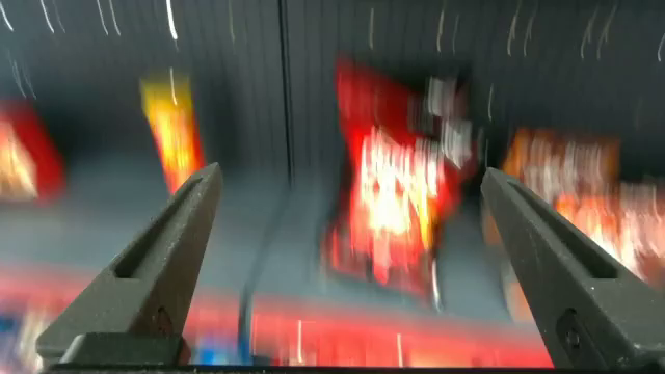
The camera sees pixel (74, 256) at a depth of 0.49 m.
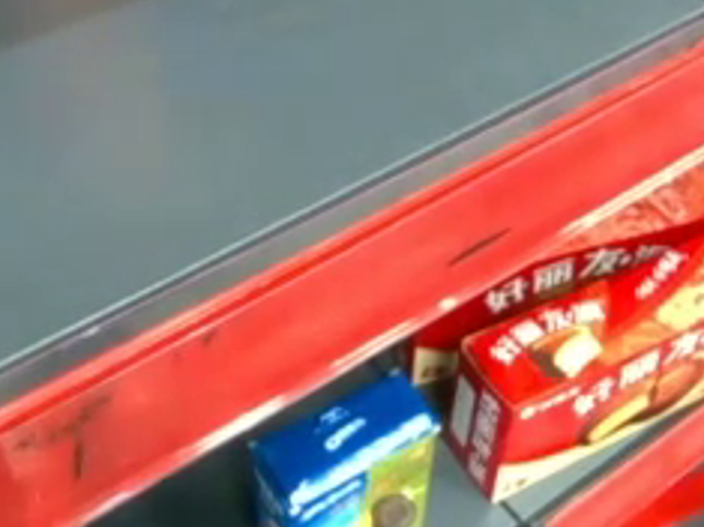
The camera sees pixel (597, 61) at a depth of 0.32 m.
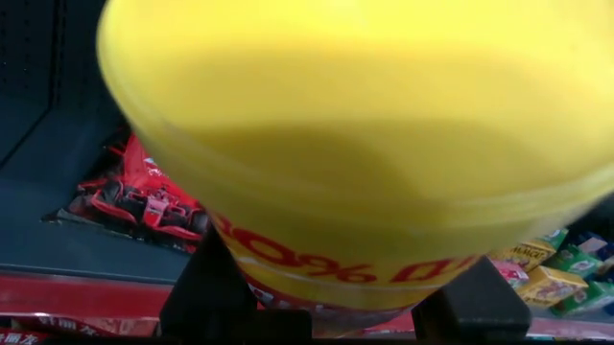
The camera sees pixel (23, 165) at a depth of 0.40 m.
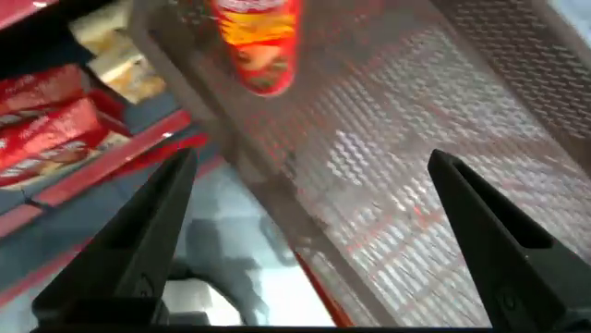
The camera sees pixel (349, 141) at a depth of 0.37 m.
